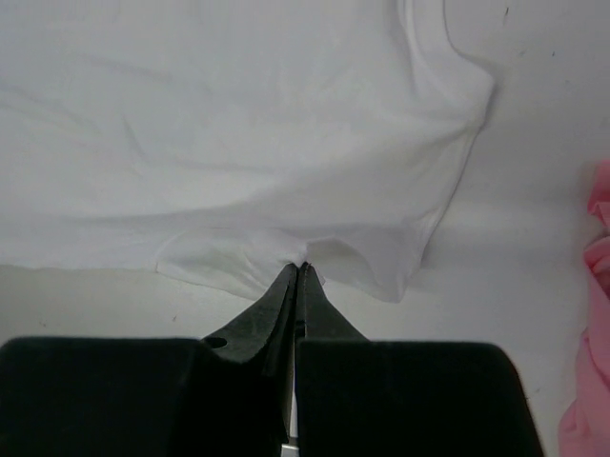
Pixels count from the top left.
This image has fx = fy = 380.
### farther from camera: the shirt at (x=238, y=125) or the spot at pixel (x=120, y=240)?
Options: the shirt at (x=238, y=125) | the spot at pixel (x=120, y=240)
the spot at pixel (x=120, y=240)

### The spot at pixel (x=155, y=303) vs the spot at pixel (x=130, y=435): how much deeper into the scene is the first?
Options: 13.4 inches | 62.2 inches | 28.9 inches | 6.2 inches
13.4 inches

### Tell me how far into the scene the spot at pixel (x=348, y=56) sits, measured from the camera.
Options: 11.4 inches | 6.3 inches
11.4 inches

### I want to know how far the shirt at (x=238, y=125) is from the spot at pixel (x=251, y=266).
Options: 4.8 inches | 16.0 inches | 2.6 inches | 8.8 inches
4.8 inches

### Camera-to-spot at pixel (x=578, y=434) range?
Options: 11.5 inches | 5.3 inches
11.5 inches

